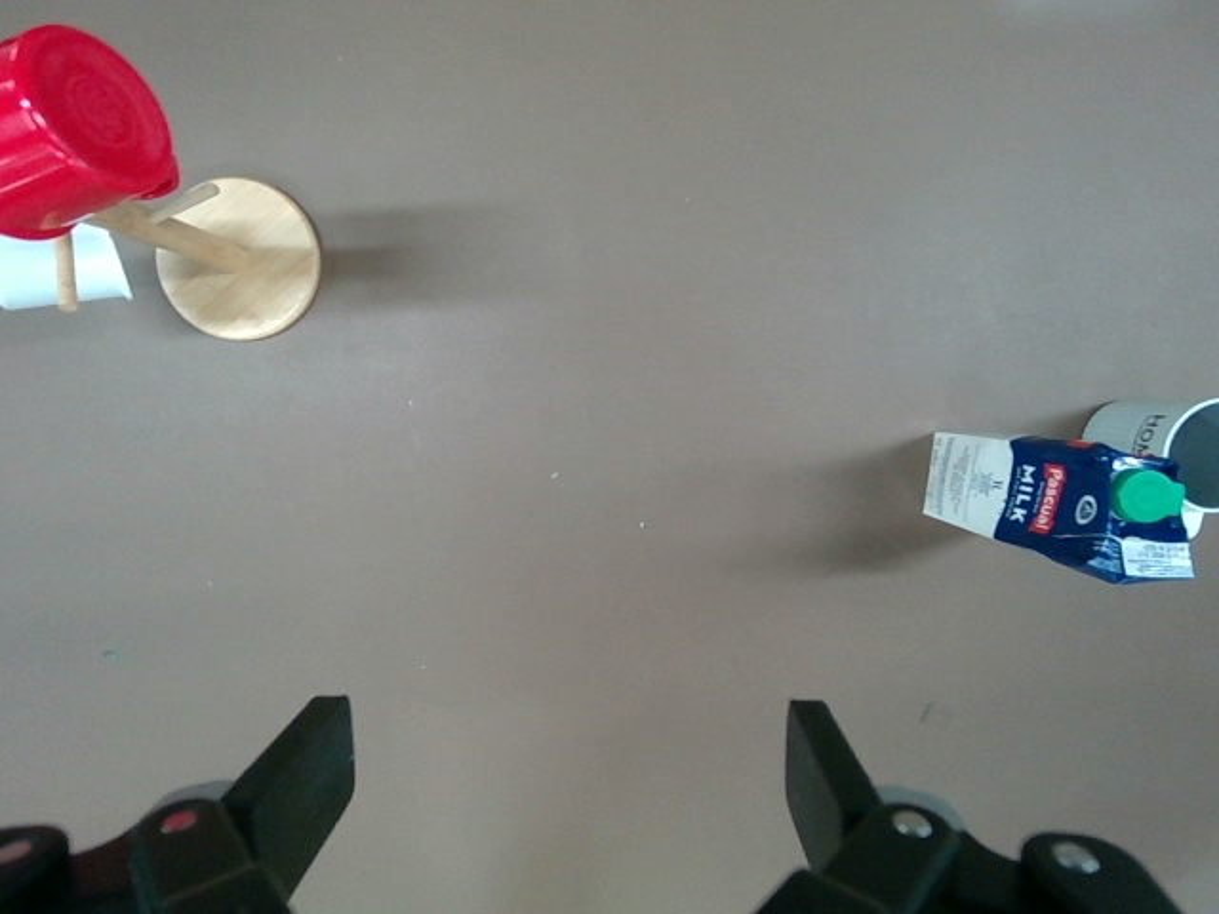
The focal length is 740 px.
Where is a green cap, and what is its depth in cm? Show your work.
Location: (1149, 496)
Edges: (1148, 471), (1148, 522)
Size in pixels = 522 - 471 = 51 px
Physical size ≈ 3.0 cm
Depth = focal length × physical size / size in pixels = 740 × 3.0 / 51 = 43.5 cm
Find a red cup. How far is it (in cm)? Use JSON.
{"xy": [86, 143], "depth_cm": 30.1}
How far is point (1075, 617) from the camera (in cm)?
64.0
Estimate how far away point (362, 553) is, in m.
0.616
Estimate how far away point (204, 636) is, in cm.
62.0
